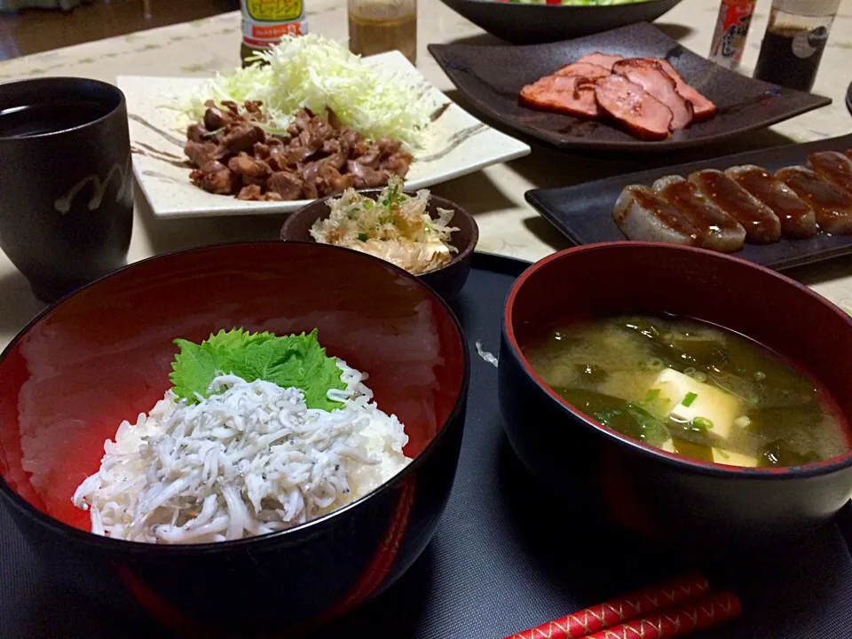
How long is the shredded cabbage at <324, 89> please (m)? It's about 0.138 m long.
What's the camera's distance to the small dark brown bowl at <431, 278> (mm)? 417 mm from the camera.
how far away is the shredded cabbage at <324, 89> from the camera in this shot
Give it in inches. The shredded cabbage at <324, 89> sits about 23.3 in away.
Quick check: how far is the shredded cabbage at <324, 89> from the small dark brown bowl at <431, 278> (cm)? Straight line: 22.0 cm.
